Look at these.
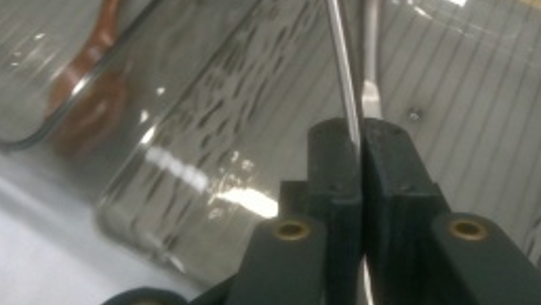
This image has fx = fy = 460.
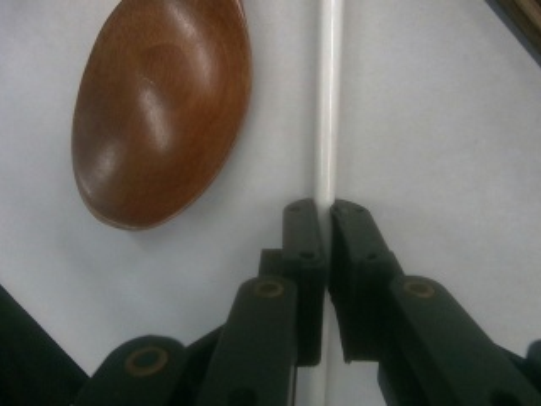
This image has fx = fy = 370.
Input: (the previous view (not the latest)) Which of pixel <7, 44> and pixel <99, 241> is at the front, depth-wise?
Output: pixel <99, 241>
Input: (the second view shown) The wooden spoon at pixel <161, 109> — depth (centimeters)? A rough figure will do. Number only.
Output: 9
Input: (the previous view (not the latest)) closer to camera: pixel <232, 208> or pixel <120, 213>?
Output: pixel <120, 213>
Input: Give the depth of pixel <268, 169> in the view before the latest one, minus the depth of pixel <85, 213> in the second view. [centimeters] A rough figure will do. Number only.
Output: 12
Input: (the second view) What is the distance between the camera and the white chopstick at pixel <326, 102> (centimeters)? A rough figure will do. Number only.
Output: 10
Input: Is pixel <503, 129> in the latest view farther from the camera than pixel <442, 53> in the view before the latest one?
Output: no
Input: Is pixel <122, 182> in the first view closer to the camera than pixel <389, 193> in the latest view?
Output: no
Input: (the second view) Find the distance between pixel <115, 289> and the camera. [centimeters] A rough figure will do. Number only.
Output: 12
